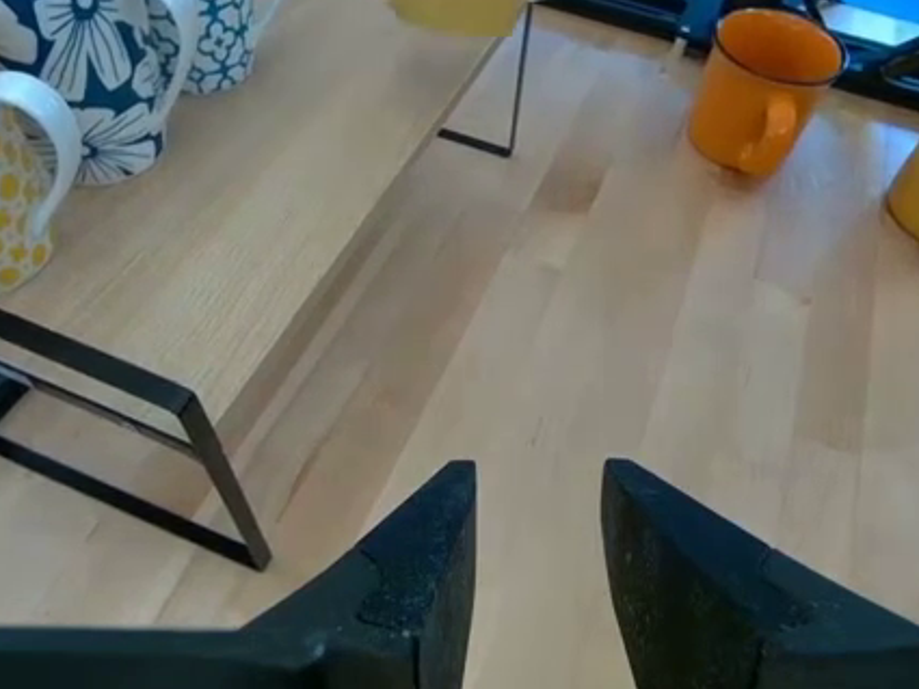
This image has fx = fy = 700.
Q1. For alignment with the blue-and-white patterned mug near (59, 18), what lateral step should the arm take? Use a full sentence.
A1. Laterally, the blue-and-white patterned mug near (59, 18) lies away from the gripper tips by 17.9 cm to the left.

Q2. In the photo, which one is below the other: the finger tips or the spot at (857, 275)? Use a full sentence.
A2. In the photo, the finger tips are below the spot at (857, 275).

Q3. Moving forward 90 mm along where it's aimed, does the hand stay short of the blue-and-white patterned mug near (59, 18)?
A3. yes

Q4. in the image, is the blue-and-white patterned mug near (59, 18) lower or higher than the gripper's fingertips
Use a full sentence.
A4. The blue-and-white patterned mug near (59, 18) is higher in the image.

